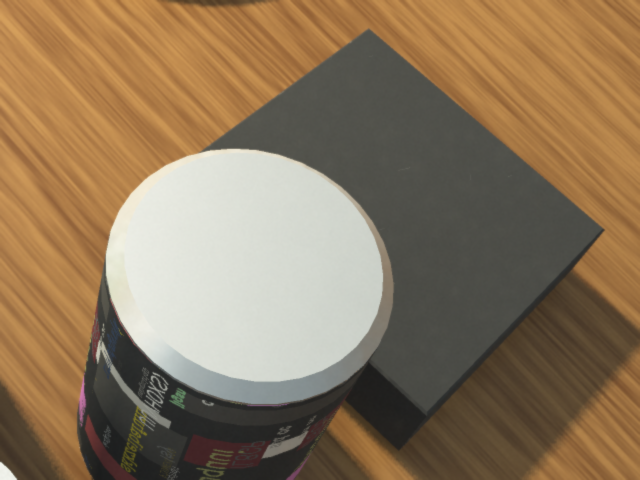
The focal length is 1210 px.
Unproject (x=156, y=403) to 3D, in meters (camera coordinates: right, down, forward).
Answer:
(-0.041, 0.041, 0.302)

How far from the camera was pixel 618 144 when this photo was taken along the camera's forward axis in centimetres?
50.4

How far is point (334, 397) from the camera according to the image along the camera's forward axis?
30.4 cm

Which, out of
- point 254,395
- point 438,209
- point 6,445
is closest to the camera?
point 254,395

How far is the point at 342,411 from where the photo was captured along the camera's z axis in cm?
41.0

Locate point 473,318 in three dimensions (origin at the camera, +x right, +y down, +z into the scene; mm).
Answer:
(51, 26, 404)

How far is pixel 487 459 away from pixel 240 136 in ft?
0.46

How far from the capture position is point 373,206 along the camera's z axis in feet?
1.37

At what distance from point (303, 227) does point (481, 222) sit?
12.9 cm

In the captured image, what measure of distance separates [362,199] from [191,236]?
126 millimetres

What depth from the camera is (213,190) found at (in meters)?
0.31

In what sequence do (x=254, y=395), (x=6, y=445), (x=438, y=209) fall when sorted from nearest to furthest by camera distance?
(x=254, y=395) < (x=6, y=445) < (x=438, y=209)

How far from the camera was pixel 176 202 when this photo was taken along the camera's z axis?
0.31 meters

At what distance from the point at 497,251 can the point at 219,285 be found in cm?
15.1

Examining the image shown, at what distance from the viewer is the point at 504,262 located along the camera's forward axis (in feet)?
1.38

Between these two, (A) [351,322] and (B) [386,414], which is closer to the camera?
(A) [351,322]

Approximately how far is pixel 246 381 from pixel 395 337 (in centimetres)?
11.5

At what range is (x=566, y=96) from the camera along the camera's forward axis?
0.51m

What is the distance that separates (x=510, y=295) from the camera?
0.41m

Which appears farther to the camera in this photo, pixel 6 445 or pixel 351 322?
pixel 6 445

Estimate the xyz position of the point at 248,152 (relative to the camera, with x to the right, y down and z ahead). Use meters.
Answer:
(-0.019, -0.023, 0.321)

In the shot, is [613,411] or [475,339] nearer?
[475,339]

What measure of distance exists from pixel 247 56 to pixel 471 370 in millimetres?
162
